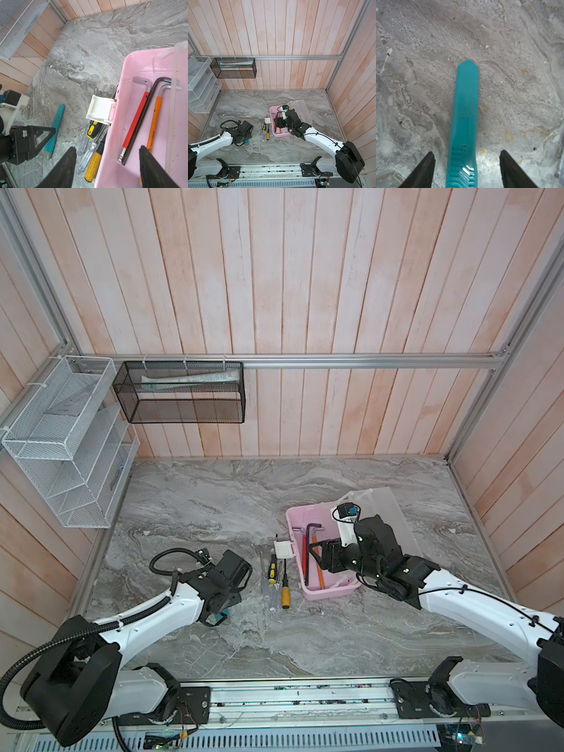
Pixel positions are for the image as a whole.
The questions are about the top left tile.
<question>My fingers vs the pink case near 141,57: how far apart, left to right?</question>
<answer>Right by 3.3 in</answer>
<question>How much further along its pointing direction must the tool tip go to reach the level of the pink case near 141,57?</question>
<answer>7.1 in</answer>
